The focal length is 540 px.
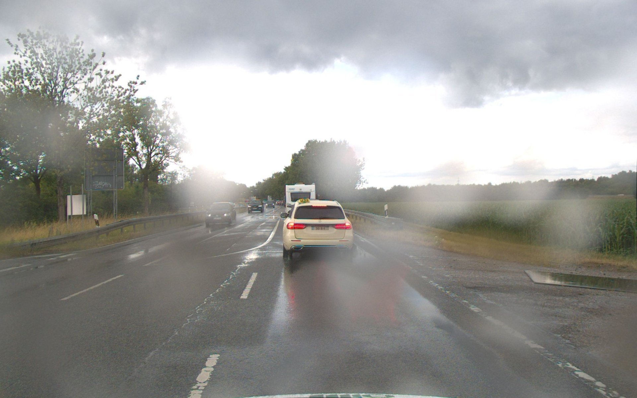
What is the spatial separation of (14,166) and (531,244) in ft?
154

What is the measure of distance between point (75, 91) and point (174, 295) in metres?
28.2

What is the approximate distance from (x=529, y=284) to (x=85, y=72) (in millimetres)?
32391

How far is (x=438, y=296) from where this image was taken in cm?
836

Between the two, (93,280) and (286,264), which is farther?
(286,264)

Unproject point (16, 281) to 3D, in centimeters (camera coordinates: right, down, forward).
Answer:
(-627, 167, 1093)

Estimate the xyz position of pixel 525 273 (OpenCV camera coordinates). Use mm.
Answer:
(4552, 1668, 12116)

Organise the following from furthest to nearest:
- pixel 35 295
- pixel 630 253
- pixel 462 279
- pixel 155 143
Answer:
1. pixel 155 143
2. pixel 630 253
3. pixel 462 279
4. pixel 35 295

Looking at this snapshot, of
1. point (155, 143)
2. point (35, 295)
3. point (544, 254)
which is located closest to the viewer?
point (35, 295)

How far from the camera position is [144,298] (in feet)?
27.4

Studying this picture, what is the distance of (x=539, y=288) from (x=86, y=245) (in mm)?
16149

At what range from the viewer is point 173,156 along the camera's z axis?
158ft

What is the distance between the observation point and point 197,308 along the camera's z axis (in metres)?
7.54

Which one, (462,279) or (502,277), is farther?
(502,277)

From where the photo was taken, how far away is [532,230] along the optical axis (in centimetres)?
2470

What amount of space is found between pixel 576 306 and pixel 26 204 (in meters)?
51.9

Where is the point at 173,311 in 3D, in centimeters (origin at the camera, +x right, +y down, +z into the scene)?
(-207, 152, 737)

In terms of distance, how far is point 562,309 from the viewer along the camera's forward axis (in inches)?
303

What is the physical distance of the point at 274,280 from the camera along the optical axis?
10073 mm

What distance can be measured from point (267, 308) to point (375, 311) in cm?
154

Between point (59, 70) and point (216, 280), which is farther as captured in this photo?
point (59, 70)

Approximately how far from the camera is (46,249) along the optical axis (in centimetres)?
1878

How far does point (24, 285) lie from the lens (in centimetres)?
1033
